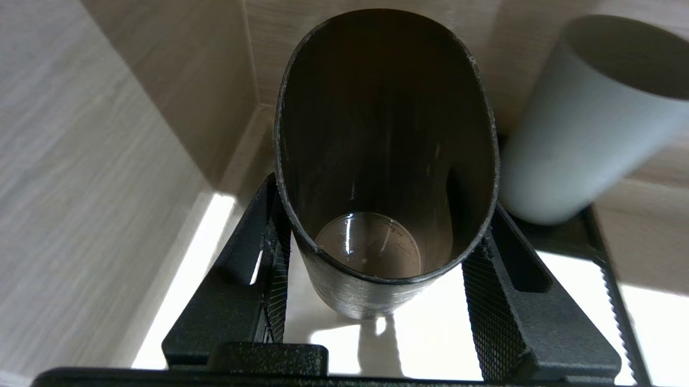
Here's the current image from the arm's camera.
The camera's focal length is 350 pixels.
Input: Does the surface at (660, 229) or the surface at (591, 174) sit farther from the camera?
Output: The surface at (660, 229)
Input: Who's closer to the camera, the surface at (411, 159) or the surface at (649, 262)?
Output: The surface at (411, 159)
Input: What's the distance from my viewpoint to the surface at (33, 150)?
Output: Approximately 11.2 centimetres
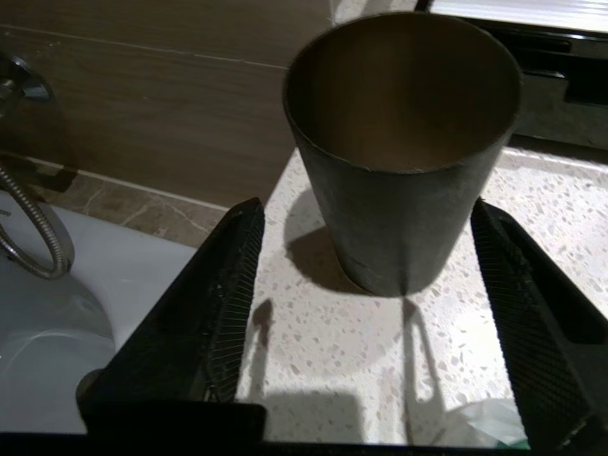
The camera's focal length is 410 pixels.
Input: Does the surface at (282, 247) or the surface at (301, 413) sit farther from the camera?
Output: The surface at (282, 247)
Input: Who's closer to the camera, the surface at (403, 218) or the surface at (150, 386)?
Output: The surface at (150, 386)
Input: What's the distance from my viewpoint to the surface at (207, 299)?
Output: Approximately 8.9 centimetres
